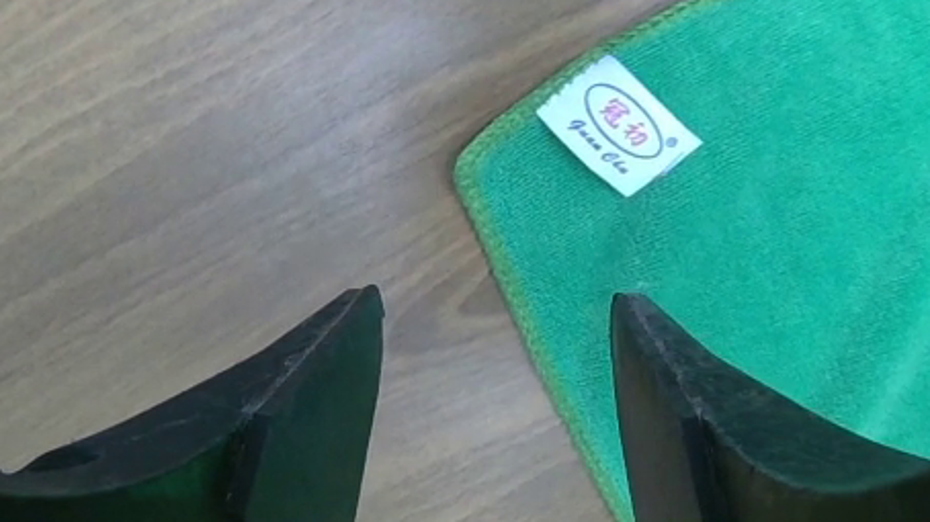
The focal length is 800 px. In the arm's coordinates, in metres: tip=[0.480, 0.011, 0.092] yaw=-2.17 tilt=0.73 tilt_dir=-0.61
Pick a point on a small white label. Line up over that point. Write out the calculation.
Small white label: at (605, 115)
Where the gripper would land: (502, 235)
Gap right in the picture ≈ 0.027 m
Gap up in the picture ≈ 0.032 m
Picture right, in the arm's axes = (cos(yaw), sin(yaw)) = (cos(-2.17), sin(-2.17)) = (-0.564, -0.826)
Picture up, in the arm's axes = (-sin(yaw), cos(yaw)) = (0.826, -0.564)
Move = gap right · picture right + gap up · picture up = 0.027 · (-0.564, -0.826) + 0.032 · (0.826, -0.564) = (0.011, -0.040) m
Goal = tip + move = (0.480, 0.011) + (0.011, -0.040) = (0.491, -0.029) m
Distance to move = √(0.011² + (-0.040)²) = 0.041 m
Lined up already (within 0.02 m)? 0.041 ≥ 0.02, so no
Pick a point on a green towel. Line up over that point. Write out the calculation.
Green towel: at (918, 218)
Where the gripper would land: (502, 235)
Gap right in the picture ≈ 0.116 m
Gap up in the picture ≈ 0.003 m
Picture right, in the arm's axes = (cos(yaw), sin(yaw)) = (cos(-2.17), sin(-2.17)) = (-0.564, -0.826)
Picture up, in the arm's axes = (-sin(yaw), cos(yaw)) = (0.826, -0.564)
Move = gap right · picture right + gap up · picture up = 0.116 · (-0.564, -0.826) + 0.003 · (0.826, -0.564) = (-0.063, -0.098) m
Goal = tip + move = (0.480, 0.011) + (-0.063, -0.098) = (0.417, -0.087) m
Distance to move = √((-0.063)² + (-0.098)²) = 0.117 m
Lined up already (within 0.02 m)? 0.117 ≥ 0.02, so no
